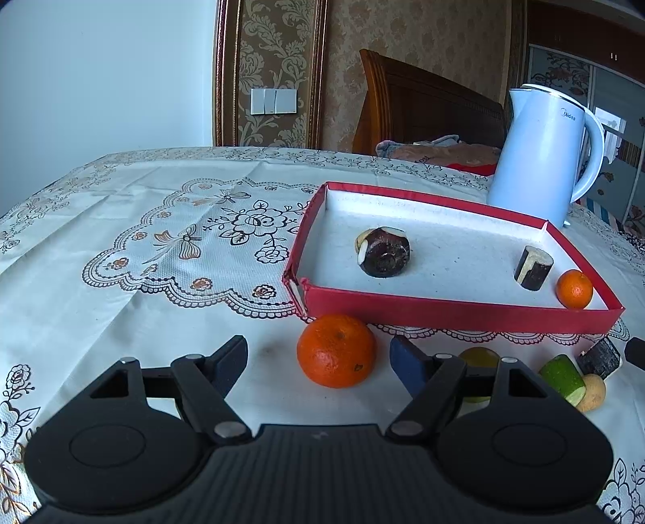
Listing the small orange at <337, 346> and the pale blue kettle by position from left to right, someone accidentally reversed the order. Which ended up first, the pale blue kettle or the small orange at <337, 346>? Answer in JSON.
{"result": "the pale blue kettle"}
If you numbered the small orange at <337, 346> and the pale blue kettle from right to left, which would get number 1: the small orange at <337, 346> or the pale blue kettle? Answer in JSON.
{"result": "the pale blue kettle"}
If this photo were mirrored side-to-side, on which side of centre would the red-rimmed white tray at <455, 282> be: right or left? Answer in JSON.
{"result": "left"}
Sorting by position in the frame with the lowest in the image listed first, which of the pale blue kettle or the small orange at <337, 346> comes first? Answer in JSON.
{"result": "the small orange"}
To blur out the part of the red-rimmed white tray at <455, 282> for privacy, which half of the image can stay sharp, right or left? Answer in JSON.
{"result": "left"}
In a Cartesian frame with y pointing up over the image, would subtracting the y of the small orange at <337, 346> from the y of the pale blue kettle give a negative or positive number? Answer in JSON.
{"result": "positive"}
